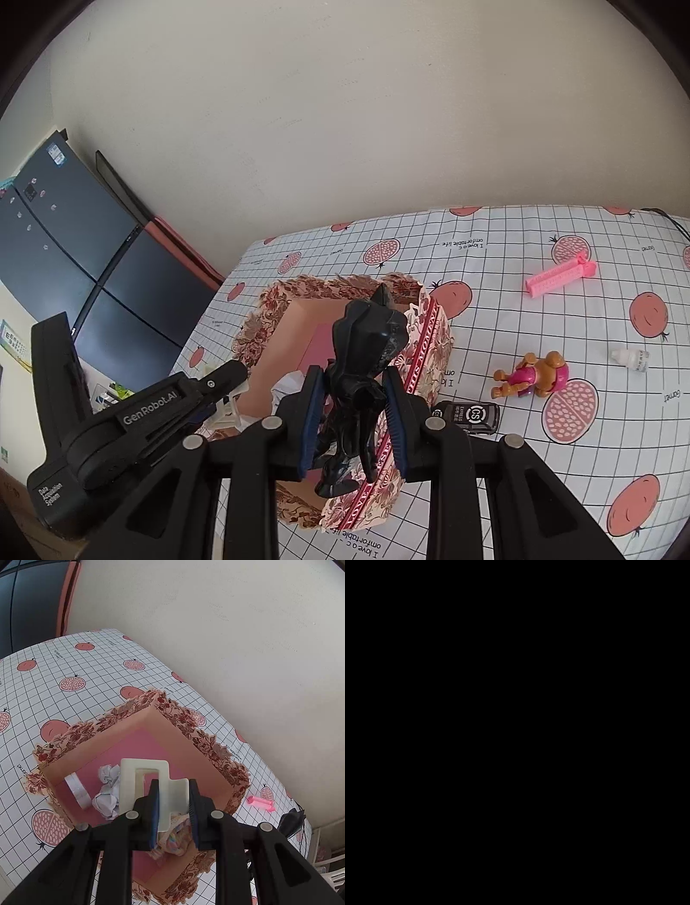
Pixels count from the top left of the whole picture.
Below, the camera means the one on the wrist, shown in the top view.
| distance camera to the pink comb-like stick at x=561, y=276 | 0.241 m |
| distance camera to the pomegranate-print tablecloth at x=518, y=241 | 0.327 m |
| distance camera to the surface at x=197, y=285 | 1.470 m |
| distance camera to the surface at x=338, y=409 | 0.112 m |
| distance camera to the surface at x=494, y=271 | 0.324 m |
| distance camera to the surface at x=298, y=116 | 0.458 m |
